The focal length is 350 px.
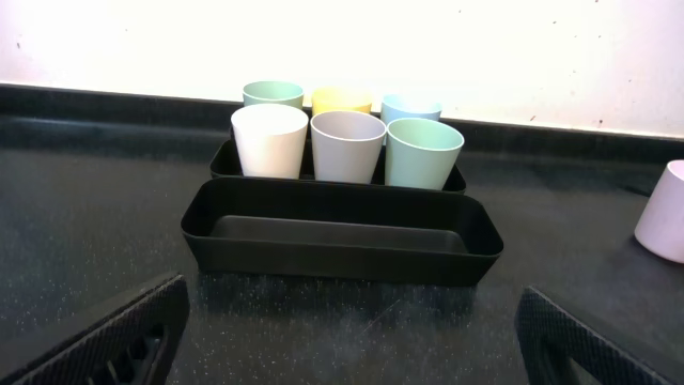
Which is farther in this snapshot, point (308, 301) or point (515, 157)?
point (515, 157)

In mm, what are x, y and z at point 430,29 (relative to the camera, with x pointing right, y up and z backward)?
(119, 203, -428)

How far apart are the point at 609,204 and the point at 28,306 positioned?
594 millimetres

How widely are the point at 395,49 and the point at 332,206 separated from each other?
236mm

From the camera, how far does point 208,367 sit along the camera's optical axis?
8.72 inches

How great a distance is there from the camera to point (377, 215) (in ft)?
1.127

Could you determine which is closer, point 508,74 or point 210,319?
point 210,319

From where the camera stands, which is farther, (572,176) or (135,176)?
(572,176)

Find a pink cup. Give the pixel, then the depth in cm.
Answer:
(666, 212), 33.5 cm

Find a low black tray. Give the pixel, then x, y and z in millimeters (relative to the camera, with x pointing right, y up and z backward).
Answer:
(337, 263), at (2, -55, -274)

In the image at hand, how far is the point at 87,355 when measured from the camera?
0.214 feet

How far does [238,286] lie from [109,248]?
125 millimetres

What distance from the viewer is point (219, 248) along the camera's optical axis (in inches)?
10.55

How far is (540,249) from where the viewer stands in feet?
1.130

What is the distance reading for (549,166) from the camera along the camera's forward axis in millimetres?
499

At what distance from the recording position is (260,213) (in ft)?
1.133

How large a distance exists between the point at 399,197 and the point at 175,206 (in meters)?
0.228

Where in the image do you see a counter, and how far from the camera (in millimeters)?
(87,203), 351 millimeters

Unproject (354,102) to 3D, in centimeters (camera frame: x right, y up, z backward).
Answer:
(2.5, 11.4, -43.4)

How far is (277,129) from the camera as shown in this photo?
0.367 m
